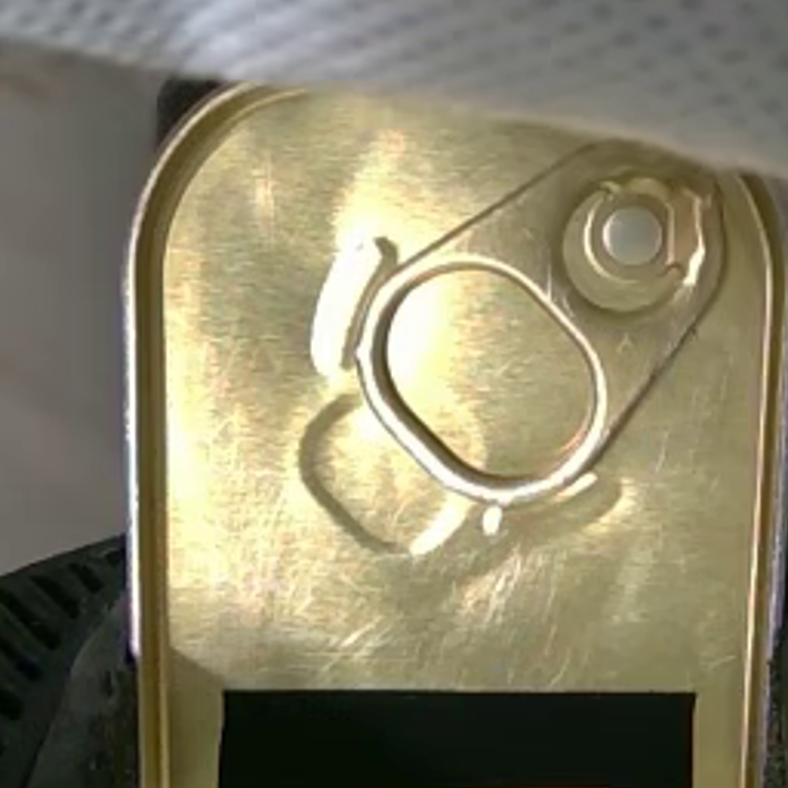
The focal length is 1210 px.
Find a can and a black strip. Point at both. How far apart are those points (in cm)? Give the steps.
Can: at (460, 364), depth ≈ 9.8 cm
Black strip: at (293, 743), depth ≈ 10.1 cm
Gap in the image plane ≈ 3.4 cm
Depth gap = 10.1 - 9.8 = 0.3 cm
Straight-line distance = sqrt(gap in the image plane^2 + depth gap^2) = sqrt(3.4^2 + 0.3^2) = 3.4 cm
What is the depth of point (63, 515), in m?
0.231
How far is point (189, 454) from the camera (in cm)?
9.8
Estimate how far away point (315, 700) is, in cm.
10.1
